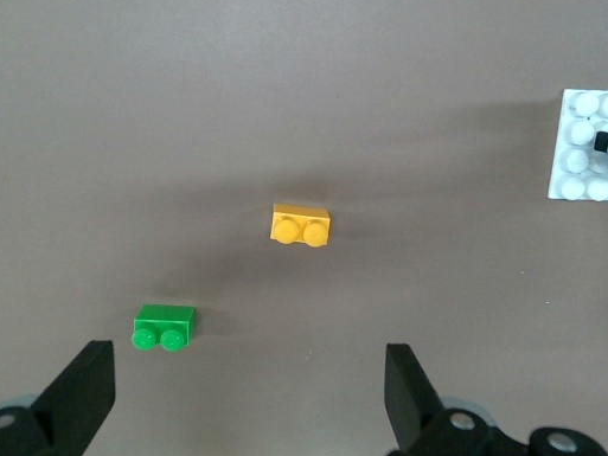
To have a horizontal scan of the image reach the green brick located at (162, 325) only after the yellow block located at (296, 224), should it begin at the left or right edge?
right
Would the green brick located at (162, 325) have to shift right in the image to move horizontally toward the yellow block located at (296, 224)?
yes
